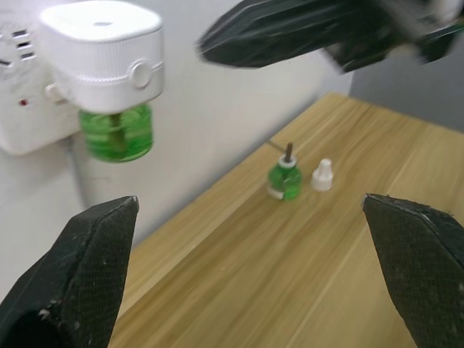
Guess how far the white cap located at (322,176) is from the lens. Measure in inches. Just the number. 16.6
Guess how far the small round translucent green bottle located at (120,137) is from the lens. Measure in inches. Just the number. 7.7
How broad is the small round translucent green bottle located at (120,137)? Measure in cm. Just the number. 3.9
